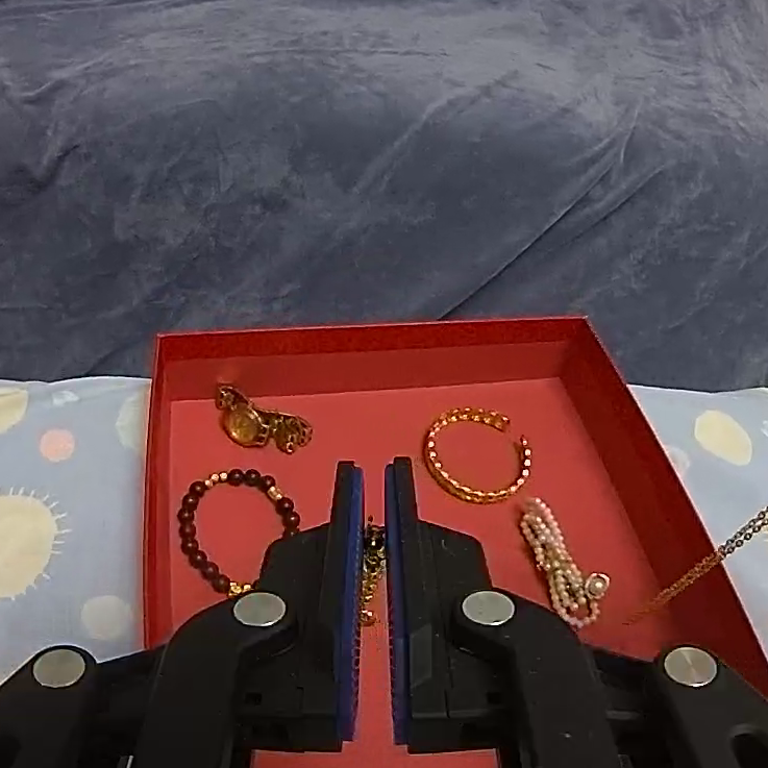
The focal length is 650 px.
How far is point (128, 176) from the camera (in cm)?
67.1
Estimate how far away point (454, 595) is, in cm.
8.5
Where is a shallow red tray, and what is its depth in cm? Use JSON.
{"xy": [641, 492], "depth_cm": 30.4}
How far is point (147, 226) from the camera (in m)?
0.701
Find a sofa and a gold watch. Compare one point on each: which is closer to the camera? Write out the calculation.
Sofa: pixel (292, 41), depth ≈ 74.8 cm
Gold watch: pixel (257, 424), depth ≈ 31.6 cm
Depths: 31.6 < 74.8
Answer: gold watch
